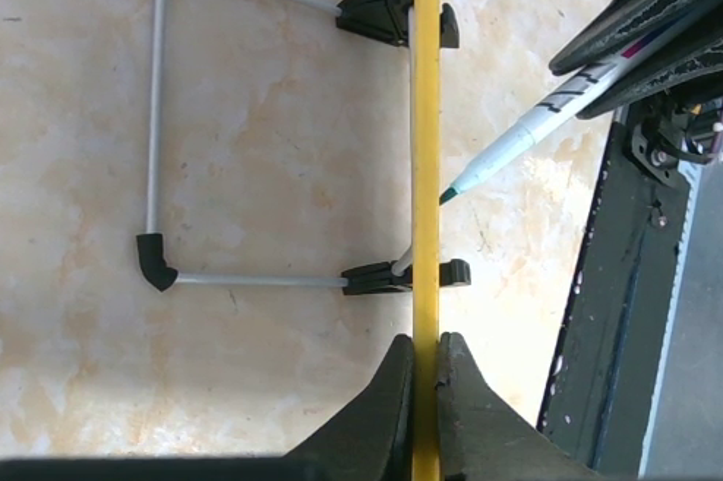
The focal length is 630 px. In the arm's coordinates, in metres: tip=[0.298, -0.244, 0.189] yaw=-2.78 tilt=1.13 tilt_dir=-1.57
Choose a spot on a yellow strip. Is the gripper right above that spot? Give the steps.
Yellow strip: pixel (425, 34)
Spot straight below the gripper: (197, 352)
Error right in the image ≈ -0.010 m (as if seen from straight overhead; perspective puts the point's pixel right of the landing spot)
Error up in the image ≈ 0.071 m
Image right, in the arm's axes = (cos(yaw), sin(yaw)) = (cos(-2.78), sin(-2.78)) = (-0.935, -0.354)
Image up, in the arm's axes = (-sin(yaw), cos(yaw)) = (0.354, -0.935)
Move = error right × image right + error up × image up = -0.010 × (-0.935, -0.354) + 0.071 × (0.354, -0.935) = (0.034, -0.063) m
Target = tip + move = (0.298, -0.244) + (0.034, -0.063) = (0.332, -0.307) m
Distance to move = √(0.034² + (-0.063)²) = 0.072 m
Lined up (within 0.02 m)? 0.072 ≥ 0.02, so no
